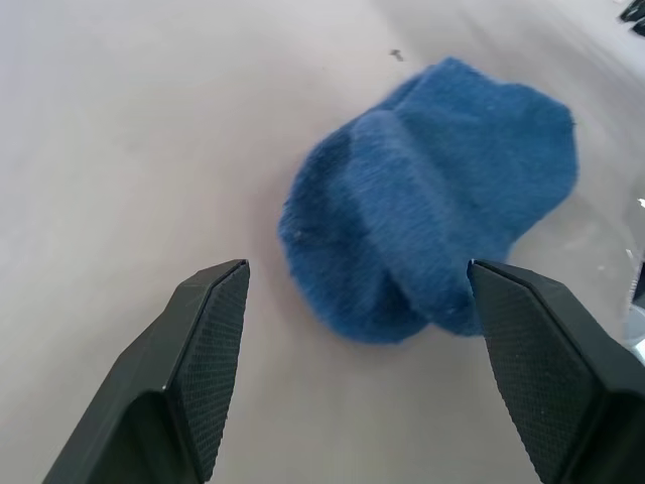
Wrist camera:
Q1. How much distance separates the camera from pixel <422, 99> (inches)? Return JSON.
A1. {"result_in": 6.7}

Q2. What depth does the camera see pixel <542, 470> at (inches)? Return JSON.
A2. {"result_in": 2.7}

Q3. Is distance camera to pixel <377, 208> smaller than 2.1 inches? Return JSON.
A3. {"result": false}

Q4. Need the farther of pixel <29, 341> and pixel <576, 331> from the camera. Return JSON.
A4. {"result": "pixel <29, 341>"}

